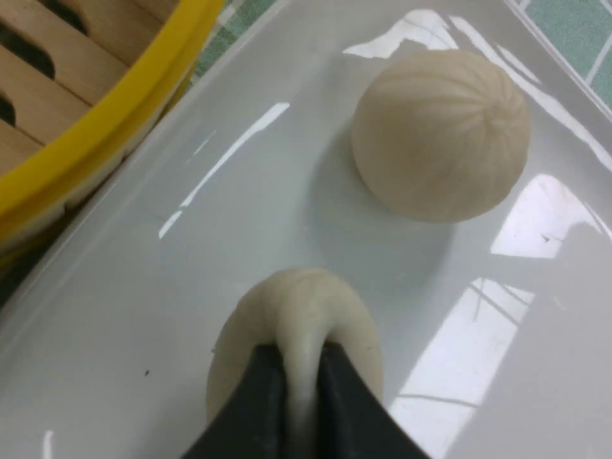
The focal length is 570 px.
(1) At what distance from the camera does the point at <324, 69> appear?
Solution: approximately 18.1cm
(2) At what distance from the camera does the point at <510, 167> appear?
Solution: approximately 15.8cm
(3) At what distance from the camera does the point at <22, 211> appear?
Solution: approximately 10.4cm
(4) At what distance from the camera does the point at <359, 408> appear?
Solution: approximately 8.9cm
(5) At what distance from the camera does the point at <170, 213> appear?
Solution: approximately 15.6cm
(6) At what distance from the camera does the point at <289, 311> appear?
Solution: approximately 11.0cm
